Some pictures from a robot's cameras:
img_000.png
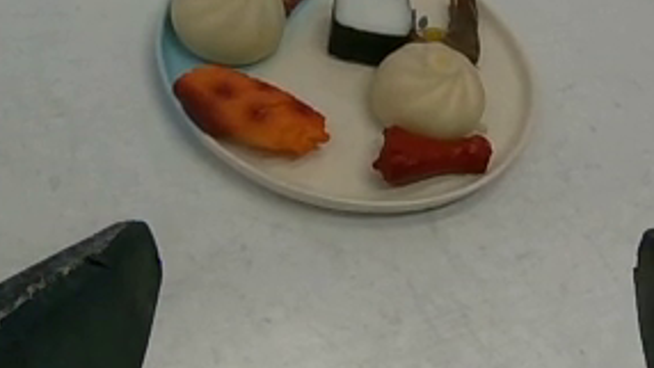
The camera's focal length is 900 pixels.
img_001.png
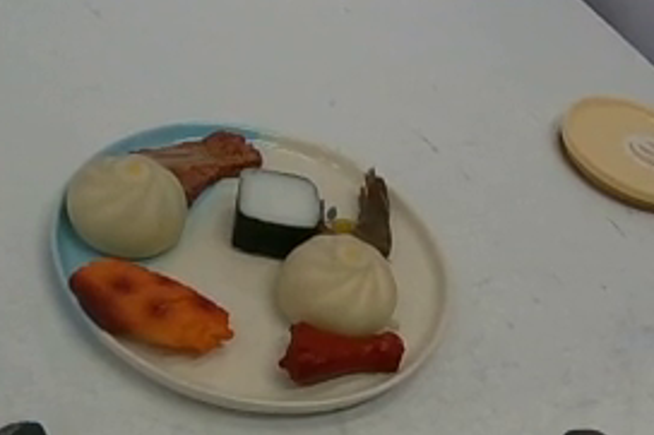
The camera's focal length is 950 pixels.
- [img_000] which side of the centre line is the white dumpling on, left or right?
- left
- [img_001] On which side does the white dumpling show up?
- left
